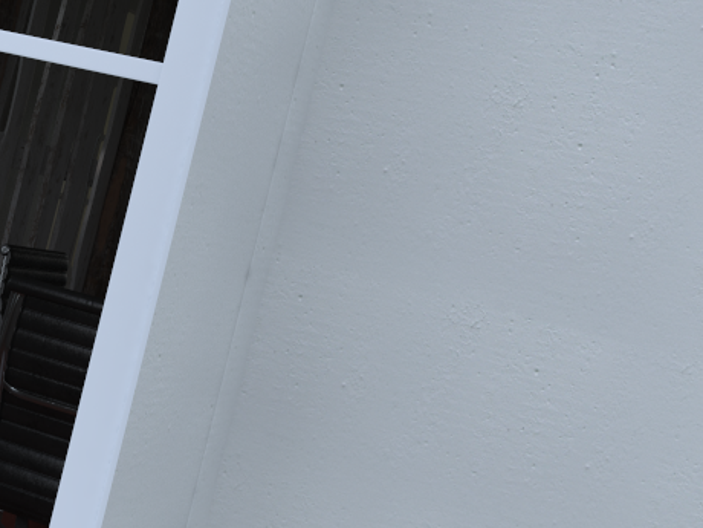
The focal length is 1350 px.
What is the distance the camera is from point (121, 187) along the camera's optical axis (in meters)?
5.76

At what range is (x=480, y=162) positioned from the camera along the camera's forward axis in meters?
1.37

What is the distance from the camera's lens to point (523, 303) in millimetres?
1352

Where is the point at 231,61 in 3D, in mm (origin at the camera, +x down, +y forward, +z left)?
(-181, 1206, 108)

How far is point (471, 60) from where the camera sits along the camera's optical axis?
1.38m

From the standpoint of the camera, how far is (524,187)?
1.36 meters

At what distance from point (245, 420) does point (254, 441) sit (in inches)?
1.0

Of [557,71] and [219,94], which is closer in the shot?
[219,94]

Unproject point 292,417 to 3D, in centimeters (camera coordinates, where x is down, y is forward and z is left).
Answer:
(16, 141, 6)

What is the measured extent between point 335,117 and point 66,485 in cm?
47

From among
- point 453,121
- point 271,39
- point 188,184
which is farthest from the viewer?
point 453,121

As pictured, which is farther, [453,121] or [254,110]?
[453,121]

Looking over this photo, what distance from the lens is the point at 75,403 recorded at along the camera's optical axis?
10.7 ft

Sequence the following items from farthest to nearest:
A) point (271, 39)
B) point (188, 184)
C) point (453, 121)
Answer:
point (453, 121)
point (271, 39)
point (188, 184)

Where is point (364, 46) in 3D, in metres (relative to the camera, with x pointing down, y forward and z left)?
(-0.23, 1.41, -0.01)

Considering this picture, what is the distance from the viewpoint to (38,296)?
322cm

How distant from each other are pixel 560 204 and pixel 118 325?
1.48 ft

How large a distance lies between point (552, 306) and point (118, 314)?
428 mm

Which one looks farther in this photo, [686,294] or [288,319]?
[288,319]

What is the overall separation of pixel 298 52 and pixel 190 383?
349 millimetres

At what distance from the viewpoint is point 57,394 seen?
10.8 feet

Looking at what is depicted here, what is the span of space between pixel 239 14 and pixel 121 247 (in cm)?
28

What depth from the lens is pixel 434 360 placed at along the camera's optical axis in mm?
1373
